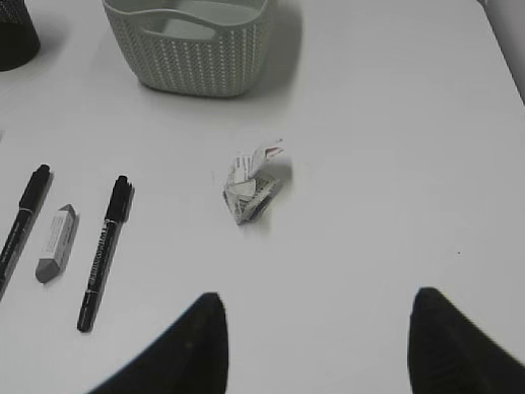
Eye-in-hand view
Before approaching the basket at pixel (201,48), the arm must first move 100 millimetres to the left and 32 millimetres up.
The basket at pixel (201,48) lies at roughly 446 millimetres from the camera.
The eraser at pixel (55,253) lies ahead of the gripper tips, along the gripper axis, by 230 millimetres.
To be in line with the eraser at pixel (55,253), the fingertips should slide 190 millimetres to the left.
